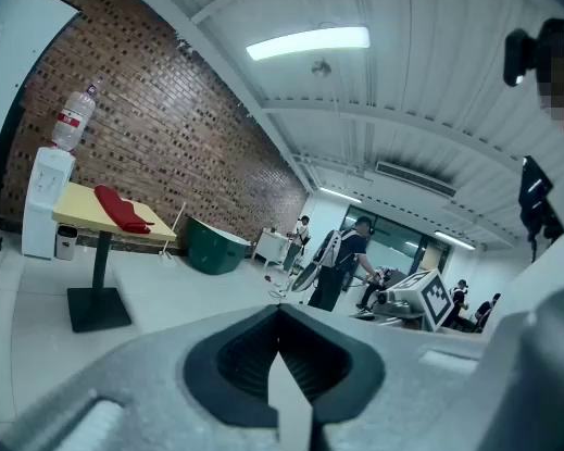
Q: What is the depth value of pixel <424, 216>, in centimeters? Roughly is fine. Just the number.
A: 396
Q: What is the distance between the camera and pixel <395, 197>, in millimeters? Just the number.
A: 3942
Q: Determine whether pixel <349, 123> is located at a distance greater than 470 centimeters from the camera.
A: no
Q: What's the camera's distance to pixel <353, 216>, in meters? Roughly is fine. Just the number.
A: 5.08
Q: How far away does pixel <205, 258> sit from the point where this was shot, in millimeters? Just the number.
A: 2076
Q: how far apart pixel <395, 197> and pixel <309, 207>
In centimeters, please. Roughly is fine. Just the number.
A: 264
